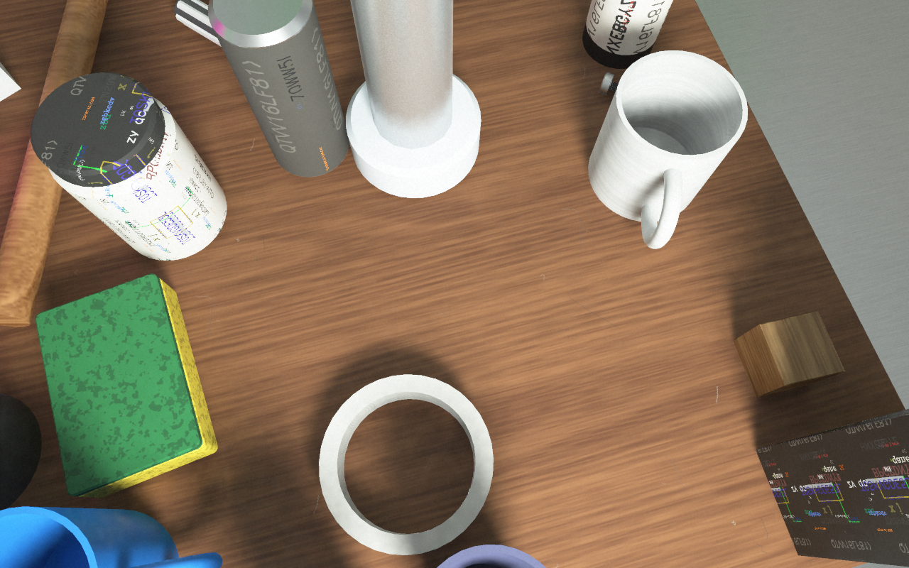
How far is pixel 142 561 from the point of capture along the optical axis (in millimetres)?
306

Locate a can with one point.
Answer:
(285, 79)

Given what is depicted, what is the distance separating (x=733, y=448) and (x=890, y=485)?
0.354 feet

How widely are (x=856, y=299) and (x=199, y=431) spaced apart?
113.1 cm

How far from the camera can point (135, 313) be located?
1.195ft

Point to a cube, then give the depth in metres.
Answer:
(787, 354), 0.353 metres

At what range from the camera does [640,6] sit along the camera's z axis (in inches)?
16.14

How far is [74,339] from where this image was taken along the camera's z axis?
359 millimetres

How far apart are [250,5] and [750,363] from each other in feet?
1.131

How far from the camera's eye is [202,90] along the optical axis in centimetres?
45.7

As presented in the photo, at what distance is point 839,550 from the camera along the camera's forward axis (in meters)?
0.311

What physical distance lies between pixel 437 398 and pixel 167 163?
19.5 cm

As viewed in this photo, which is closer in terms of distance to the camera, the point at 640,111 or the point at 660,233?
the point at 660,233

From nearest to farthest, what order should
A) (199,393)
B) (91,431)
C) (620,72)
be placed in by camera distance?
(91,431)
(199,393)
(620,72)

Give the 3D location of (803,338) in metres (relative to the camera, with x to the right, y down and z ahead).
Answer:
(0.199, 0.031, 0.357)

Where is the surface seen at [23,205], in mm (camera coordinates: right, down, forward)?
(-272, -49, 395)

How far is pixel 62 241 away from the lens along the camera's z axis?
1.359 ft

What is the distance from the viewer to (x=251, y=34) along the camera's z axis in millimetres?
308

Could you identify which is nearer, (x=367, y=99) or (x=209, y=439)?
(x=209, y=439)
